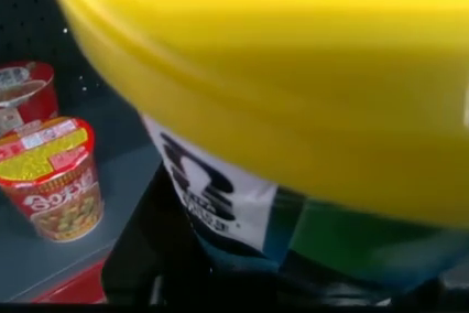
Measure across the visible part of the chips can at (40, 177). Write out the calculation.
Actual span ≈ 12.5 cm
Edges: (33, 125), (49, 238)
Span in the image = √((49 - 33)² + (238 - 125)²) = 114 px
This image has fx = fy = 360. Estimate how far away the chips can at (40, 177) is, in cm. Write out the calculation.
Distance = focal length · actual span / span in the image = 360 · 12.5 / 114 = 39.5 cm
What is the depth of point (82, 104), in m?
0.57
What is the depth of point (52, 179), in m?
0.35
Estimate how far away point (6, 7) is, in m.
0.49
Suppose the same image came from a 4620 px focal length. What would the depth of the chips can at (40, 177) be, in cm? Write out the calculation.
Distance = focal length · actual span / span in the image = 4620 · 12.5 / 114 = 506.6 cm
